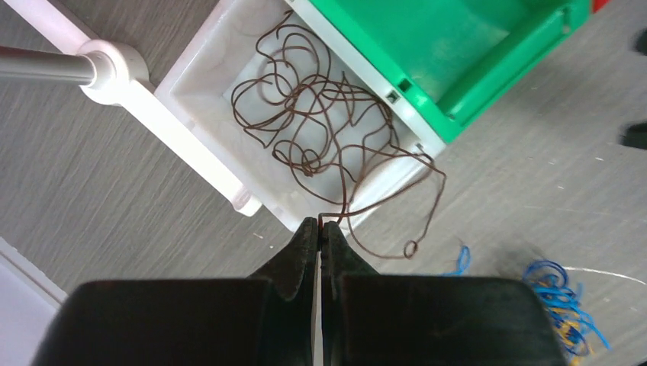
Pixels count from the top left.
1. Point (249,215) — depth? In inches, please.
It's about 12.1 in away.
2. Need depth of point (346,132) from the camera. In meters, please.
I'd say 0.290 m.
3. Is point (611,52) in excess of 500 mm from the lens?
No.
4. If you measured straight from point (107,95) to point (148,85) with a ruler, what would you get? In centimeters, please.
Somewhere around 3.5 cm.
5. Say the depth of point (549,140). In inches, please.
Approximately 10.5 in.
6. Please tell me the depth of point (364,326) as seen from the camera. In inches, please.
It's about 1.2 in away.
